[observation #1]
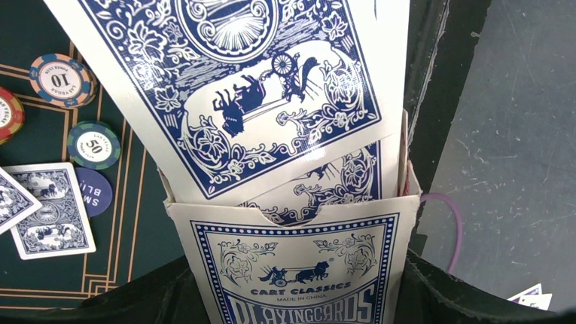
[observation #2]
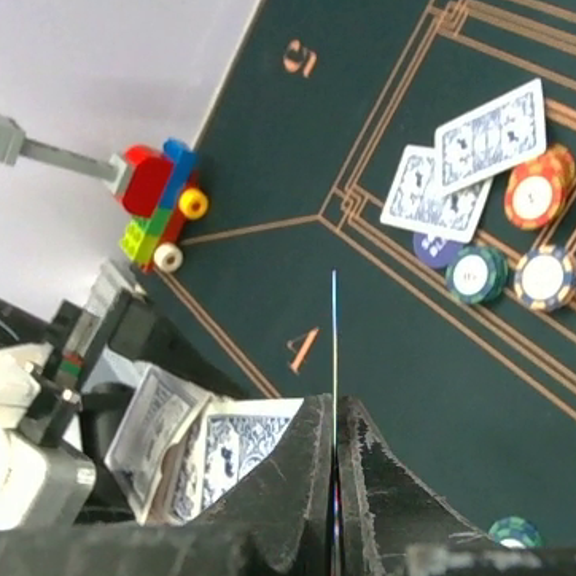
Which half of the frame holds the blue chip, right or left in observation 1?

left

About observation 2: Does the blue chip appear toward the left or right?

right

